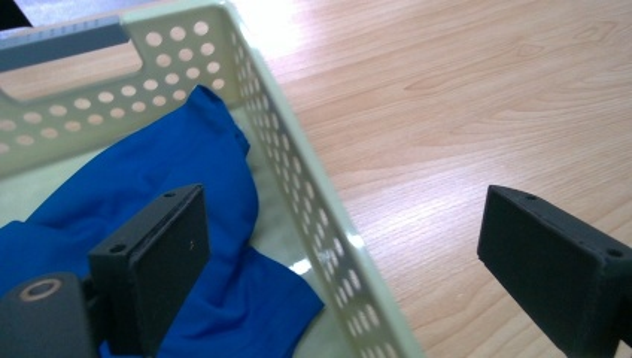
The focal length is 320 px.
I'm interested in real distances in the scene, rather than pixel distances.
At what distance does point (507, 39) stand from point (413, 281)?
0.27 meters

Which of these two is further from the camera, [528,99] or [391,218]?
[528,99]

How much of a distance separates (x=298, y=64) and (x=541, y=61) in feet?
0.75

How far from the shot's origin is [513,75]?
29.3 cm

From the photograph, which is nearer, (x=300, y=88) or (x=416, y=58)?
(x=300, y=88)

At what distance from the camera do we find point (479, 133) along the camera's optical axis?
259 mm

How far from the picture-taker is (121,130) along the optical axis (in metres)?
0.24

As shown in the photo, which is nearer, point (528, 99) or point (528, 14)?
point (528, 99)

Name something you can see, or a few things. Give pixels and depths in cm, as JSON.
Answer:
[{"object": "blue cloth", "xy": [230, 203], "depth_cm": 18.6}]

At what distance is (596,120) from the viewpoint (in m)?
0.27

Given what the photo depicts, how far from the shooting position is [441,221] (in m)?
0.22

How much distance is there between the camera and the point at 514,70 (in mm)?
296

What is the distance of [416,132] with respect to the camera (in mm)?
258

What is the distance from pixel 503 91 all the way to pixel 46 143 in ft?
1.19

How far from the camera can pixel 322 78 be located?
0.29m

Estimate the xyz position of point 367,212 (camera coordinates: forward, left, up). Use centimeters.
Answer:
(22.3, -3.5, -2.3)

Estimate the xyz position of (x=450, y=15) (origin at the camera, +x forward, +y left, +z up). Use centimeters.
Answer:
(33.5, -14.0, 17.0)

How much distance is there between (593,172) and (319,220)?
0.750 ft
